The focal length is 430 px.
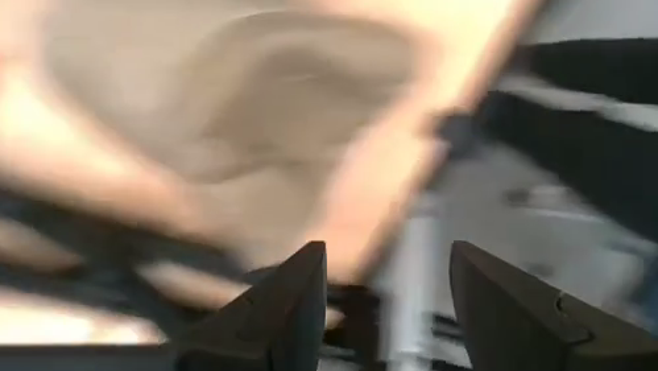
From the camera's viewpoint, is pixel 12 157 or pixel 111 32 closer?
pixel 111 32

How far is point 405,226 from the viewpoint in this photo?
0.37 metres

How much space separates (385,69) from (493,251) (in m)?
1.45

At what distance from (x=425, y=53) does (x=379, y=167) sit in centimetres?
9.7

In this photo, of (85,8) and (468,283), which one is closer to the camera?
(468,283)

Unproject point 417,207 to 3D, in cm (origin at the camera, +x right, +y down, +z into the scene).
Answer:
(7.9, 2.0, 37.4)

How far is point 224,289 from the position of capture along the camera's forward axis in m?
0.35

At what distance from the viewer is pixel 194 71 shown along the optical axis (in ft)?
0.79

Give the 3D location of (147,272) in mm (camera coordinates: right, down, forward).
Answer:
(-134, 65, 323)

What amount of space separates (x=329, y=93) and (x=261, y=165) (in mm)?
65

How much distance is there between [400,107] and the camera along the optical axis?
0.34m

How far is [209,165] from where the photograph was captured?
0.865 feet

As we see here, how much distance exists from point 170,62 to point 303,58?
0.07 metres

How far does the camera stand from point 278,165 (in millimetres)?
293

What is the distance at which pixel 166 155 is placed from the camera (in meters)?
0.26

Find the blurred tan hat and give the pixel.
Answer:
(277,98)

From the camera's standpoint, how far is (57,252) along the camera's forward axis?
298 millimetres

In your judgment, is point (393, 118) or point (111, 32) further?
point (393, 118)
